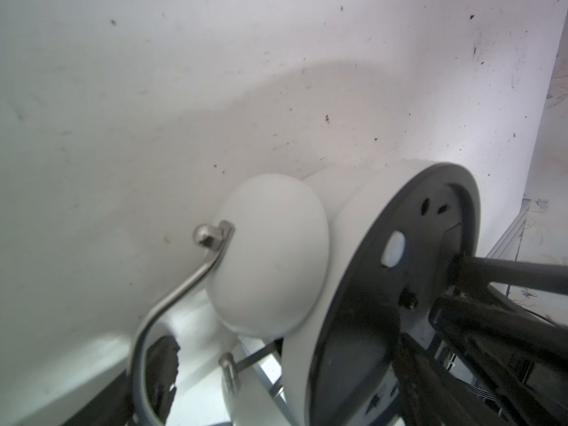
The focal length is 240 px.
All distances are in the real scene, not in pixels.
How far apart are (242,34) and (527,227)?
68.6 cm

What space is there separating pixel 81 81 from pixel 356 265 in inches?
3.42

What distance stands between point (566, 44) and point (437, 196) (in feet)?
1.78

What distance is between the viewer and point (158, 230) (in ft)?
0.27

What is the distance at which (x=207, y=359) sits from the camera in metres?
0.11

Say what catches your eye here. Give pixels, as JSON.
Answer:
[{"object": "metal handle", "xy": [176, 295]}]

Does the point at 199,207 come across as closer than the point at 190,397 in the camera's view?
Yes

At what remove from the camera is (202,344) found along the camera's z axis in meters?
0.11

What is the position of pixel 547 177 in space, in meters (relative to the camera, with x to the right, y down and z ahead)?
(0.501, -0.063, 0.450)

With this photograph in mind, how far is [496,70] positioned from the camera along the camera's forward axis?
0.727 feet

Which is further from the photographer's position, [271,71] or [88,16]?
[271,71]

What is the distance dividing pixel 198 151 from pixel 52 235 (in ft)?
0.15

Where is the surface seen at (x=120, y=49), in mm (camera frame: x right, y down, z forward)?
(-45, -42, 65)

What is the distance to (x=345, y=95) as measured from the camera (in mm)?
116

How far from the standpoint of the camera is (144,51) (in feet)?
0.22

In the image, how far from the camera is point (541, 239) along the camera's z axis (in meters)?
0.50

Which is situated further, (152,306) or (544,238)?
(544,238)

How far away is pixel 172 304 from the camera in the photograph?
0.289 feet
